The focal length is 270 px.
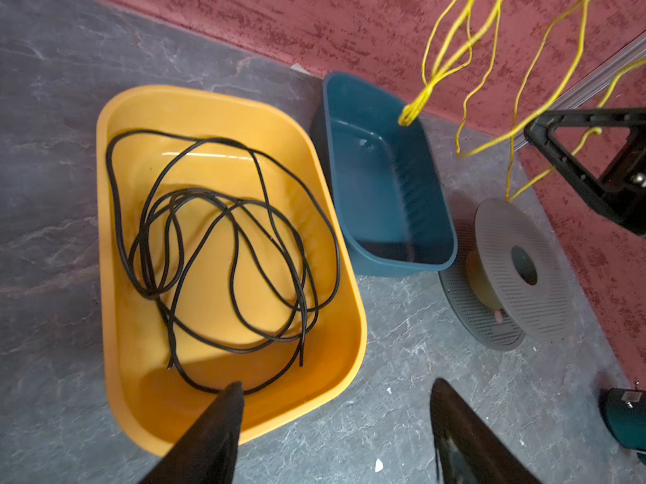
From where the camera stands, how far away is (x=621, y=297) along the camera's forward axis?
1.812 ft

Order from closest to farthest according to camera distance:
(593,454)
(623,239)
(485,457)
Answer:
(485,457), (593,454), (623,239)

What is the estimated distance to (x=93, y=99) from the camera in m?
0.262

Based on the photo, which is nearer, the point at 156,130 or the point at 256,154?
the point at 156,130

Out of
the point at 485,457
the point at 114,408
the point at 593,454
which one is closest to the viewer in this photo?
the point at 485,457

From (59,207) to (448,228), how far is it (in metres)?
0.369

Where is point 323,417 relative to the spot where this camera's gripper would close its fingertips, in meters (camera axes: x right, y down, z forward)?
(-0.003, 0.095, 0.147)

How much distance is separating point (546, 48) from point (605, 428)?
0.627 metres

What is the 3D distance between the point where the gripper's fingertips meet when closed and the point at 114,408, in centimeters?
11.6

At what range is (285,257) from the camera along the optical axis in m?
0.256

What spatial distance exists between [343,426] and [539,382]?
334 mm

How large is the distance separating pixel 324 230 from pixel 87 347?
18.9cm

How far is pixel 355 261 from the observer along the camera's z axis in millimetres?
265

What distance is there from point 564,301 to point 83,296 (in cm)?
54.6

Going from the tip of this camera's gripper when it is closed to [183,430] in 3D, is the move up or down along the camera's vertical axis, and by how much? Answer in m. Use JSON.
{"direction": "down", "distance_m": 0.054}

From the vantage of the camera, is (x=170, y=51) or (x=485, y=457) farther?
(x=170, y=51)

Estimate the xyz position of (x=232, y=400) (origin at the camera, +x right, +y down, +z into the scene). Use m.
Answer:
(-0.028, 0.046, 0.086)

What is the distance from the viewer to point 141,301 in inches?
8.28

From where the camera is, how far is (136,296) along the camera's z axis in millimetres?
208

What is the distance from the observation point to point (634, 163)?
155mm

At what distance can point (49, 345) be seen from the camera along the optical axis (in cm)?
18.6

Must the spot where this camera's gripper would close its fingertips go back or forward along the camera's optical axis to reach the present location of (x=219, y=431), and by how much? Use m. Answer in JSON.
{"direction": "back", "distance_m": 0.017}

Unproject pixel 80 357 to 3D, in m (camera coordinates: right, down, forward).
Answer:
(-0.161, 0.072, 0.190)

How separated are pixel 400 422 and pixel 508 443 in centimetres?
16.5

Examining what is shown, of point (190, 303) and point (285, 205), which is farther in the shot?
point (285, 205)

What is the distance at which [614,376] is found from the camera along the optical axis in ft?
1.588

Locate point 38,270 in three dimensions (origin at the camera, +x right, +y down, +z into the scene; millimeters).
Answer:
(-196, 19, 198)
